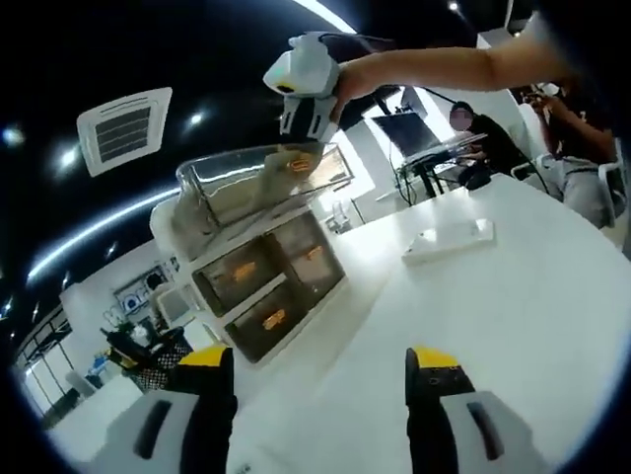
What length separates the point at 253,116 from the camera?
2.90 metres

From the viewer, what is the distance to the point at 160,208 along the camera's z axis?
0.19 metres

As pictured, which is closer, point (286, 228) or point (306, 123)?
point (306, 123)

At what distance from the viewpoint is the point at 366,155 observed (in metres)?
4.33

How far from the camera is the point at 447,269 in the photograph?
219 mm

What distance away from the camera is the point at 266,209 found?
16.6cm

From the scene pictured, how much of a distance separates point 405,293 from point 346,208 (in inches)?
183.28

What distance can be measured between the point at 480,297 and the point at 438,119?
4.70 m

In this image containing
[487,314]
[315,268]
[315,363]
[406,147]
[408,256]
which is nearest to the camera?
[487,314]

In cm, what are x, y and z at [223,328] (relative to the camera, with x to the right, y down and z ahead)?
(-11.0, 9.0, 20.6)

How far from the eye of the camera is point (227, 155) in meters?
0.14

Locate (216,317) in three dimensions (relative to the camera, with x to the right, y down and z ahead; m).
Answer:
(-0.116, 0.077, 0.205)

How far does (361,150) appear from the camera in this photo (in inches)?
171.50

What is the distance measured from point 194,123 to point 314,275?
3153mm

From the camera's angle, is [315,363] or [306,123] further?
[306,123]

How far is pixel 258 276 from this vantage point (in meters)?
0.25

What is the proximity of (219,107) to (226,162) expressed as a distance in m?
3.14

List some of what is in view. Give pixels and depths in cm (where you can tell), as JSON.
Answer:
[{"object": "flat white block", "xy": [443, 240], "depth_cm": 26.9}, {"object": "white table", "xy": [513, 306]}]
